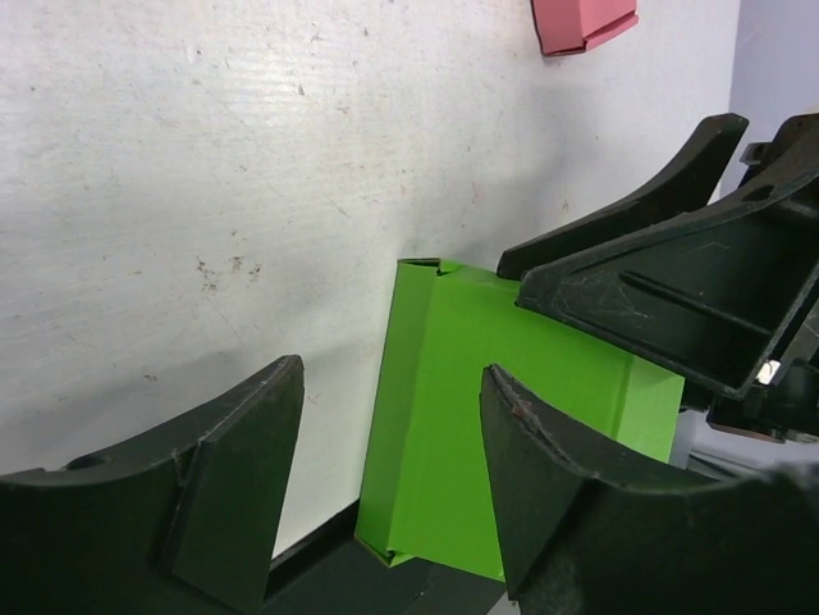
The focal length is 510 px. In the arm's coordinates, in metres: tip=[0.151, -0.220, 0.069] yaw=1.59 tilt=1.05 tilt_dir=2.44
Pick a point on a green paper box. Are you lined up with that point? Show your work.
Green paper box: at (456, 320)
Where the gripper would land, going straight down: (284, 342)
Gap right in the image ≈ 0.061 m
Gap up in the image ≈ 0.004 m
Image right, in the arm's axes = (cos(yaw), sin(yaw)) = (cos(1.59), sin(1.59)) = (-0.019, 1.000)
Image up, in the arm's axes = (-sin(yaw), cos(yaw)) = (-1.000, -0.019)
Move = gap right × image right + gap up × image up = 0.061 × (-0.019, 1.000) + 0.004 × (-1.000, -0.019) = (-0.005, 0.061) m
Target = tip + move = (0.151, -0.220) + (-0.005, 0.061) = (0.146, -0.159) m
Distance to move = √((-0.005)² + 0.061²) = 0.061 m
Lined up (within 0.02 m)? 0.061 ≥ 0.02, so no
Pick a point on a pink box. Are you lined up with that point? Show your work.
Pink box: at (572, 26)
Where the gripper would land, going straight down: (284, 342)
Gap right in the image ≈ 0.164 m
Gap up in the image ≈ 0.146 m
Image right, in the arm's axes = (cos(yaw), sin(yaw)) = (cos(1.59), sin(1.59)) = (-0.019, 1.000)
Image up, in the arm's axes = (-sin(yaw), cos(yaw)) = (-1.000, -0.019)
Move = gap right × image right + gap up × image up = 0.164 × (-0.019, 1.000) + 0.146 × (-1.000, -0.019) = (-0.149, 0.161) m
Target = tip + move = (0.151, -0.220) + (-0.149, 0.161) = (0.002, -0.059) m
Distance to move = √((-0.149)² + 0.161²) = 0.219 m
Lined up (within 0.02 m)? 0.219 ≥ 0.02, so no
